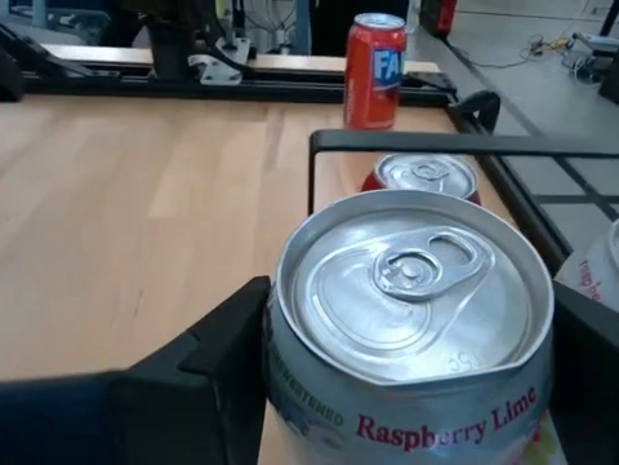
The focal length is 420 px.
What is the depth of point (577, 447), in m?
0.081
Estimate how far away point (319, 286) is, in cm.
8.2
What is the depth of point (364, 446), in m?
0.073
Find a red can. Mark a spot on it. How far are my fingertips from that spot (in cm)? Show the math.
Where the fingertips would meet: at (391, 303), depth ≈ 10.9 cm
Red can: at (375, 45), depth ≈ 43.5 cm
Forward = object depth - fingertip depth = 43.5 - 10.9 = 32.6 cm
Right of the fingertips ≈ 1.5 cm
Down from the fingertips ≈ -21.4 cm
Distance = √(forward² + right² + down²) = √(32.6² + 1.5² + (-21.4)²) = 39.0 cm
